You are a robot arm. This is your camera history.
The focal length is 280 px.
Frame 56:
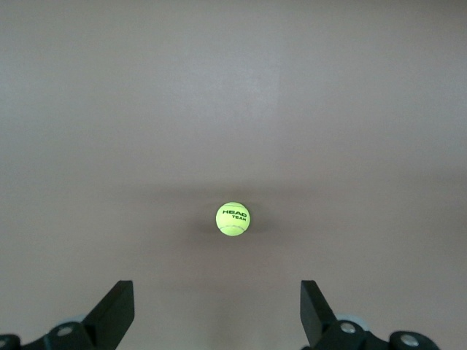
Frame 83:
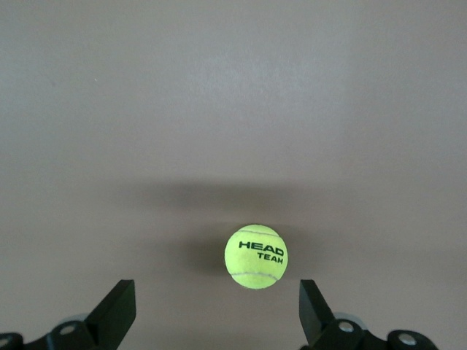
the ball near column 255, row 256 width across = 6.5 cm
